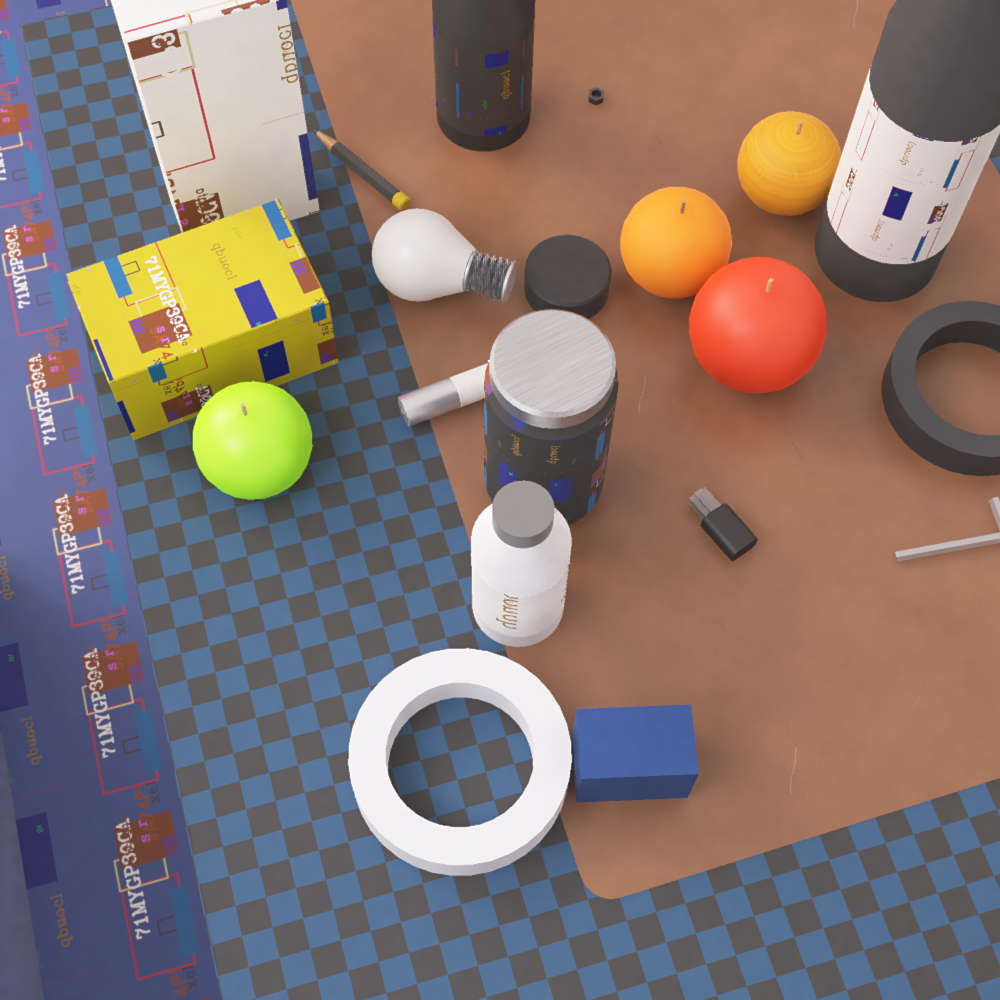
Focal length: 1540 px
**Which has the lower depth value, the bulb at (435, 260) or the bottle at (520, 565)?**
The bottle, by the look of it.

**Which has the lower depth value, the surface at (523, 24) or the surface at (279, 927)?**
The surface at (279, 927), by the look of it.

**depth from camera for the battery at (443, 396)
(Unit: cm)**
I'd say 88.2 cm.

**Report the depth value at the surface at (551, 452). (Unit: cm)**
Around 77.6 cm.

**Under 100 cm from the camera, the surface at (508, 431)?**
Yes.

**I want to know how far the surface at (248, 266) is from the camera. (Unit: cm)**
The surface at (248, 266) sits about 86.1 cm away.

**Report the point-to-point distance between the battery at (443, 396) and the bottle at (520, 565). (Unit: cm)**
That's roughly 16.5 cm.

